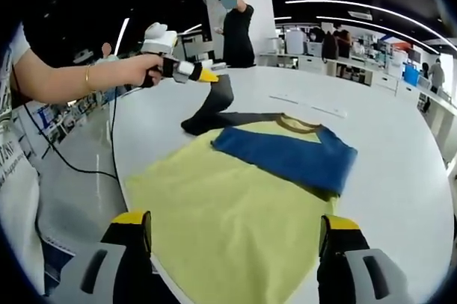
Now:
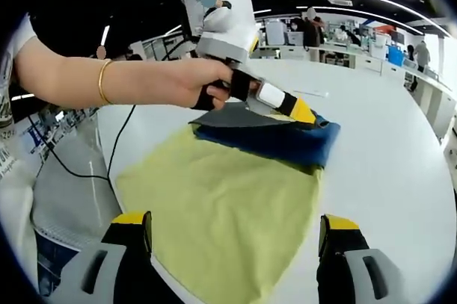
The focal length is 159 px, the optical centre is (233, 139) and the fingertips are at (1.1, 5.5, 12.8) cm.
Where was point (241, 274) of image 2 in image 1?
[251, 292]
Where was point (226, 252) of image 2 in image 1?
[236, 269]
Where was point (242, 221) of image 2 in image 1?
[256, 240]
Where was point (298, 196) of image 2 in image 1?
[312, 222]
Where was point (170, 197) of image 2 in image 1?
[182, 208]
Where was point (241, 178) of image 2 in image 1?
[257, 198]
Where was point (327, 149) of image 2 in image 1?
[343, 175]
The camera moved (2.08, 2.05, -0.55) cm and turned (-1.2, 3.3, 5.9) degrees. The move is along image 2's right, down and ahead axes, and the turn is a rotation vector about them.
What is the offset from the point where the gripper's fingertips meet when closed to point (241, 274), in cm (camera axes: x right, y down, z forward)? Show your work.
In image 1: (251, 292)
Lens distortion: too large to triangulate
Depth ≈ 12.6 cm
Right of the camera ≈ 0.9 cm
Down from the camera ≈ 14.7 cm
From the fingertips = (right, down, depth) - fingertips = (0.9, 14.7, 12.6) - (1.1, 5.5, 12.8) = (-0.2, 9.2, -0.2) cm
Between the fingers? no
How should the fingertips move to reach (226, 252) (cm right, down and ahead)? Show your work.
In image 1: (236, 269)
Lens distortion: too large to triangulate
Depth ≈ 15.2 cm
Right of the camera ≈ -0.8 cm
Down from the camera ≈ 13.2 cm
From the fingertips = (right, down, depth) - fingertips = (-0.8, 13.2, 15.2) - (1.1, 5.5, 12.8) = (-1.9, 7.7, 2.4) cm
Between the fingers? no
